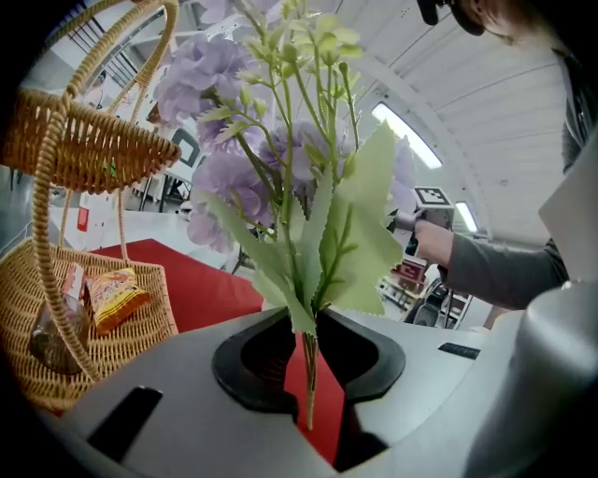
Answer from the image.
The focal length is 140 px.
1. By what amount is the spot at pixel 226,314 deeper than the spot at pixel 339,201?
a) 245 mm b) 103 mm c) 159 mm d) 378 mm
c) 159 mm
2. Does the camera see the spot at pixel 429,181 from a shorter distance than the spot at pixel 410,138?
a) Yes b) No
b) No
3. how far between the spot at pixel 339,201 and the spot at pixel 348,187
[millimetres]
11 mm
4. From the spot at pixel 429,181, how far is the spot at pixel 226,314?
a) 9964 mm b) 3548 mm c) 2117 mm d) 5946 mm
b) 3548 mm
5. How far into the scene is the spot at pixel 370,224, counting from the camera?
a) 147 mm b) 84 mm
b) 84 mm
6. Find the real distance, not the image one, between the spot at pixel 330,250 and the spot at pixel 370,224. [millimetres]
32 mm
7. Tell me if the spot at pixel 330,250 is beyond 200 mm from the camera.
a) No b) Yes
a) No
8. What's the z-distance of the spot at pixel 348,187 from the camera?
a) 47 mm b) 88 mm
b) 88 mm
